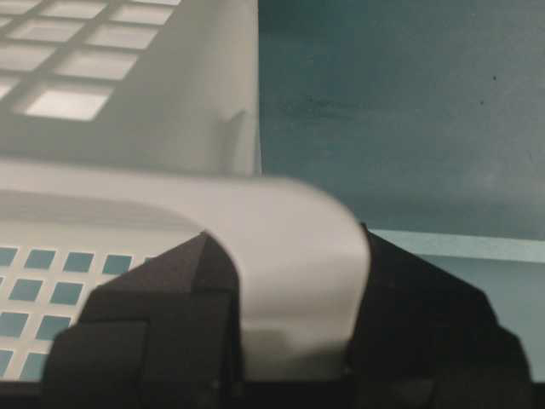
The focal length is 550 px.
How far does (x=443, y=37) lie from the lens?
7.51 inches

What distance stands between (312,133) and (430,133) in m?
0.045

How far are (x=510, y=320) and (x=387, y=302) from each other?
0.206m

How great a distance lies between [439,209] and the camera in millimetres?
234

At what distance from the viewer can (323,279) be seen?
0.278ft

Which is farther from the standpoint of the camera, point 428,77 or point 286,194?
point 428,77

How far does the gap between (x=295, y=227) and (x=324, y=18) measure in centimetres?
12.7

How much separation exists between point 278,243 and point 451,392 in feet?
0.107

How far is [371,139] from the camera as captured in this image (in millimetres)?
215

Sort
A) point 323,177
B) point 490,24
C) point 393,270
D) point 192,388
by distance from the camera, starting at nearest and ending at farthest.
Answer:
point 192,388, point 393,270, point 490,24, point 323,177

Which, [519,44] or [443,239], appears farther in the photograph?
[443,239]

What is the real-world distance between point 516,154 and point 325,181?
0.247 ft

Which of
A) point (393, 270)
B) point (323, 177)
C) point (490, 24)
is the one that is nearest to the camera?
point (393, 270)

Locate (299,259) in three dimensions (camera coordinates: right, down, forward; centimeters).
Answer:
(0.5, 0.7, 8.3)

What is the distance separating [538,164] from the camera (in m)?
0.219

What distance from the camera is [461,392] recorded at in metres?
0.079

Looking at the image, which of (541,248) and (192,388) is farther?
(541,248)

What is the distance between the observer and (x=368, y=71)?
7.81 inches

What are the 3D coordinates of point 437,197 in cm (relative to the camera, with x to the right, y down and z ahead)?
(7.0, -0.6, 23.0)

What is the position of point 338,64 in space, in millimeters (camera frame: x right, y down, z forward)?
(25, -53, 197)

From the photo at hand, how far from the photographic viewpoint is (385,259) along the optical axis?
4.42 inches

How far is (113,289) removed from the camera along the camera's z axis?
0.313 feet
